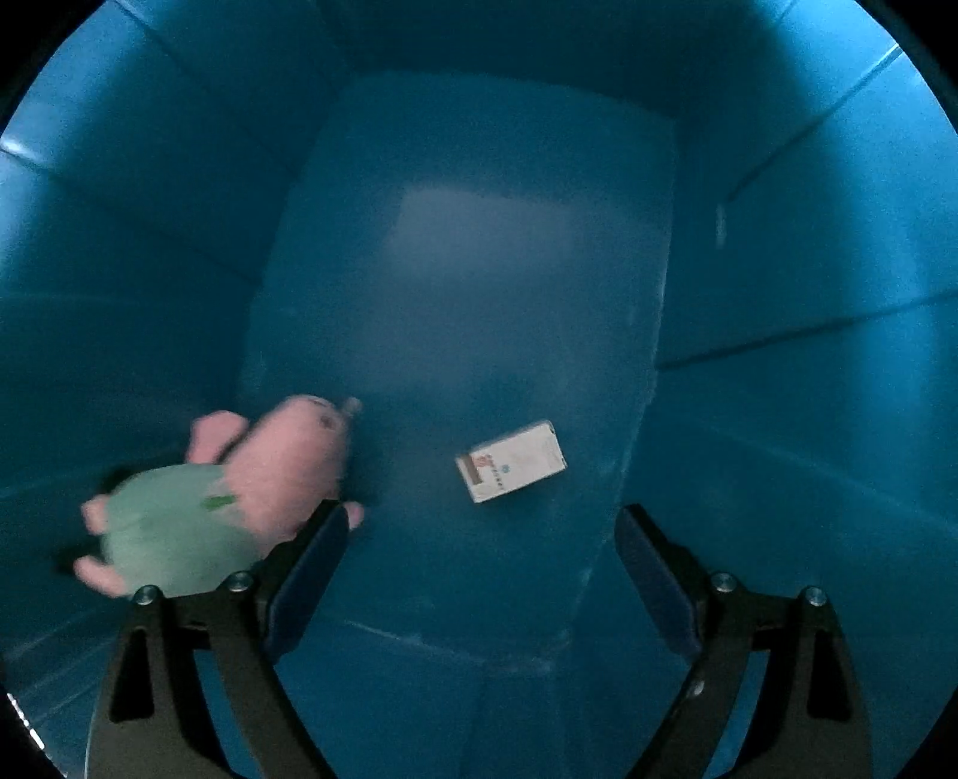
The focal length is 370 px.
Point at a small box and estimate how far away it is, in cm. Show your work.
Position in the image: (500, 466)
Edges: (465, 480), (558, 444)
Span in pixels = √((558 - 465)² + (480 - 444)²) = 100 px
Physical span ≈ 6.1 cm
Distance = focal length × physical span / span in pixels = 370 × 6.1 / 100 = 22.6 cm
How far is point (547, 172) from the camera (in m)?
0.237
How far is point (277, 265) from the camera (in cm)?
25.5
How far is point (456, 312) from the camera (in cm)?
24.6
